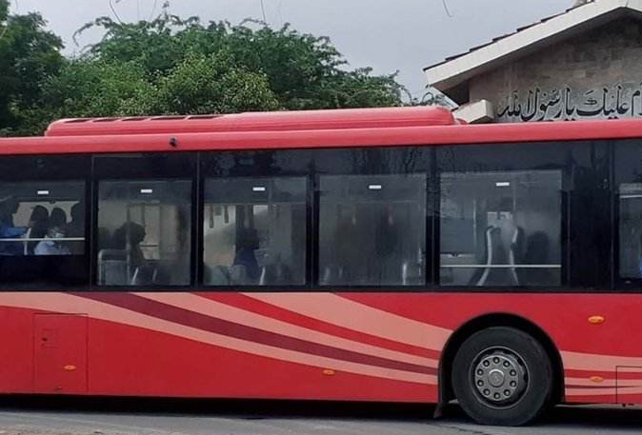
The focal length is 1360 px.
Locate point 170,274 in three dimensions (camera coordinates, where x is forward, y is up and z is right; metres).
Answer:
(14.05, -0.58, -1.54)

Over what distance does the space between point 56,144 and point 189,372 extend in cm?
278

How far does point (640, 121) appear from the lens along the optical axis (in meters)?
12.8

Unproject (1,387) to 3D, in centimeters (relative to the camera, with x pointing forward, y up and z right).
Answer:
(1443, -177, -333)

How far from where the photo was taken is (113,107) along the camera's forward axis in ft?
103

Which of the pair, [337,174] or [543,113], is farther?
[543,113]

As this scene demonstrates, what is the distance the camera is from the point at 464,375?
13.2 meters

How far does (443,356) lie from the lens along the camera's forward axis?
519 inches

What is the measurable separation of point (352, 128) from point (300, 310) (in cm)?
189

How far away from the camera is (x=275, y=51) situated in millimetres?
37471

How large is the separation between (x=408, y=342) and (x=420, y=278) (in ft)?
2.05

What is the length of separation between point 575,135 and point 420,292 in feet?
6.95

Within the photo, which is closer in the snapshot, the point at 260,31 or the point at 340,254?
the point at 340,254

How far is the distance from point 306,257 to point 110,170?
7.56 feet

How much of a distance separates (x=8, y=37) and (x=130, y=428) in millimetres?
19893

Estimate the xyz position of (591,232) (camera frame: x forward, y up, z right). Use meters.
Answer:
(12.76, -0.14, 2.53)

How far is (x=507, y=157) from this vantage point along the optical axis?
13.0m

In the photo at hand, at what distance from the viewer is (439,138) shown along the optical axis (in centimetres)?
1318

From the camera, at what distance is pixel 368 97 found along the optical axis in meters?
39.5

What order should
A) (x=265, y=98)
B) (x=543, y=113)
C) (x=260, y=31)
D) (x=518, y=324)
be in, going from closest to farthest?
(x=518, y=324), (x=543, y=113), (x=265, y=98), (x=260, y=31)

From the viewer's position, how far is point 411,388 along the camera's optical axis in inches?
522

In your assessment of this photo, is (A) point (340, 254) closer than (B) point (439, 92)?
Yes

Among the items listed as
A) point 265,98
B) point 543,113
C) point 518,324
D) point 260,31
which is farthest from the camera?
point 260,31
